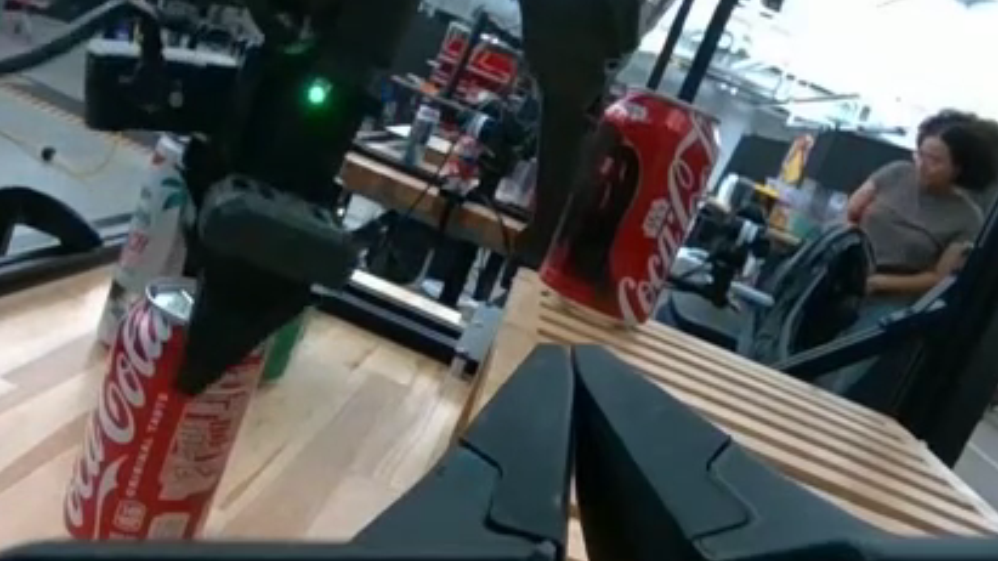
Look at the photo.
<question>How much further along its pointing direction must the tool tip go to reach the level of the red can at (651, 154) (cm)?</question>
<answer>34.8 centimeters</answer>
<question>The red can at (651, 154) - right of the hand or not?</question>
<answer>yes</answer>
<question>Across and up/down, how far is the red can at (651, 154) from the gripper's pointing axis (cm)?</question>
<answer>right 7.4 centimeters / down 5.0 centimeters</answer>
